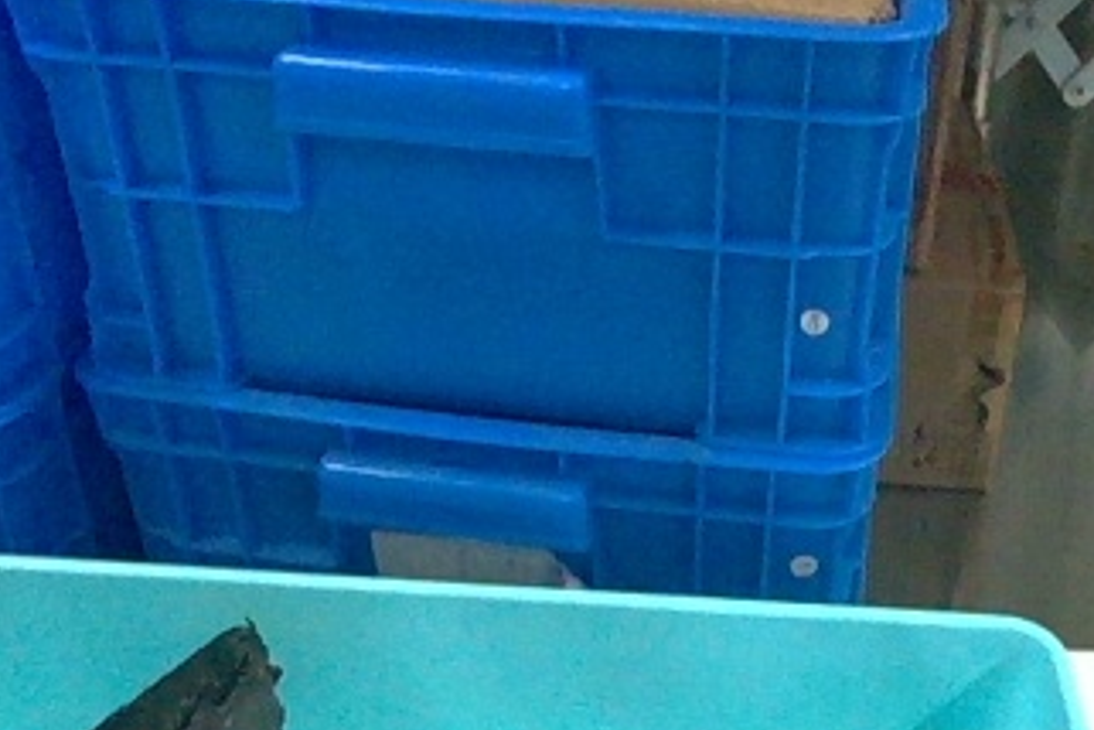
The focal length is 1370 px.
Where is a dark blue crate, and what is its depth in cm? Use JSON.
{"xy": [243, 479], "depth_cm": 54.1}
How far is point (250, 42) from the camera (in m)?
0.449
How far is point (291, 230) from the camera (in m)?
0.485
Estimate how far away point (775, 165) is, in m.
0.450
